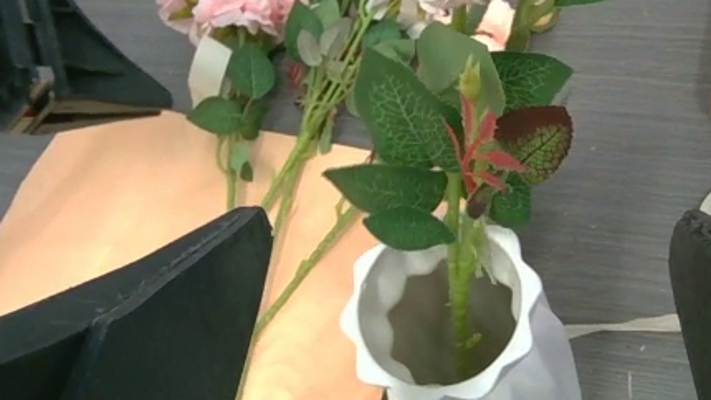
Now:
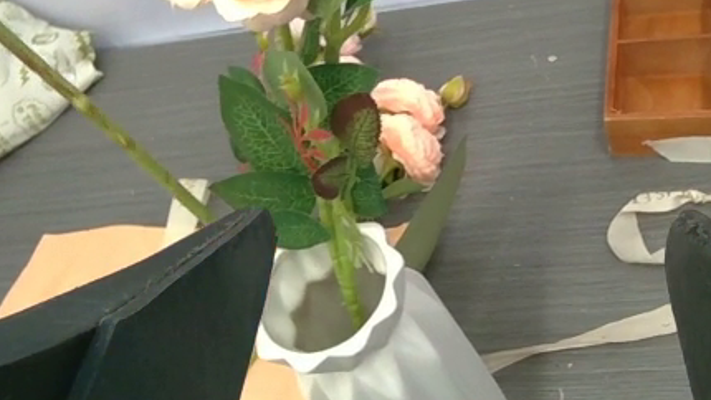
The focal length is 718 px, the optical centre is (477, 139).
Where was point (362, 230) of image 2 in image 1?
[492, 237]
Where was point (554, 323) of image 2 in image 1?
[629, 299]
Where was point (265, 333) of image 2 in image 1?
[367, 348]
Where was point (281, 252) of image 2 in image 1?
[388, 244]
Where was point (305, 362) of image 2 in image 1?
[415, 396]
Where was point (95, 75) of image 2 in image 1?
out of view
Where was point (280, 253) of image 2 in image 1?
[386, 246]
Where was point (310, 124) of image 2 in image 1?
[475, 129]
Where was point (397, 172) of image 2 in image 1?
hidden
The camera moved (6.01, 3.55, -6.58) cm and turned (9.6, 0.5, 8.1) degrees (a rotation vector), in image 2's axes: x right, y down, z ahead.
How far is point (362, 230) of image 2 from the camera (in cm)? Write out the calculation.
Match in image 1: (492, 237)
Lens distortion: small
Corrected for the turn = (492, 237) rotated by (-9.6, -0.5, -8.1) degrees = (509, 360)
Parallax in x = 509 - 362 = 147 px
Pixels from centre = 509 - 477 = 32 px
Depth = (focal length * move right - pixels from centre * move ahead) / parallax = (718 * 6.01 - 32 * (-6.58)) / 147 = (4315.18 - (-210.56)) / 147 = 4525.74 / 147 = 30.8 cm
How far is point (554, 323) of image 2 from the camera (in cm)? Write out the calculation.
Match in image 1: (629, 299)
Lens distortion: small
Corrected for the turn = (629, 299) rotated by (-9.6, -0.5, -8.1) degrees = (661, 406)
Parallax in x = 661 - 554 = 107 px
Pixels from centre = 661 - 477 = 184 px
Depth = (focal length * move right - pixels from centre * move ahead) / parallax = (718 * 6.01 - 184 * (-6.58)) / 107 = (4315.18 - (-1210.72)) / 107 = 5525.9 / 107 = 51.6 cm
